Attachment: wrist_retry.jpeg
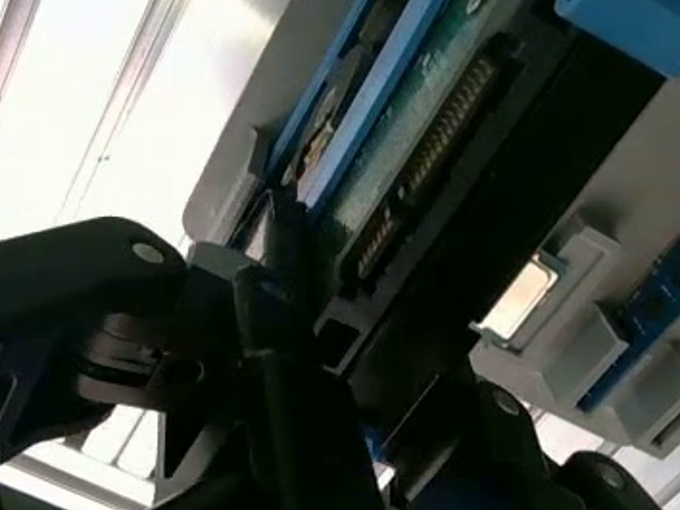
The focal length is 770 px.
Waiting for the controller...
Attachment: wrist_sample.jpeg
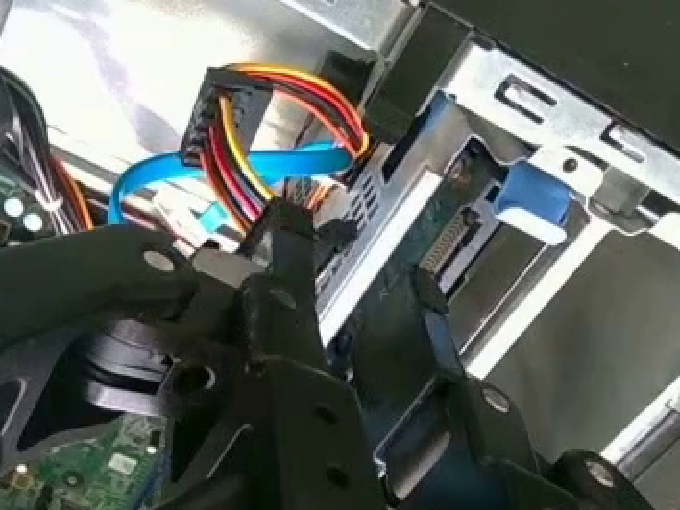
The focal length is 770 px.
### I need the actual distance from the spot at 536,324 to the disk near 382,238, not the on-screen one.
0.131 m

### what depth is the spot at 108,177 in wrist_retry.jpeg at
0.268 m

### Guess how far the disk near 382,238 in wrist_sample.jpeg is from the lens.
0.189 m

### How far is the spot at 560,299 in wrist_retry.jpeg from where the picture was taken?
0.273 m

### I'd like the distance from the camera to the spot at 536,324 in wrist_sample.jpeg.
0.298 m

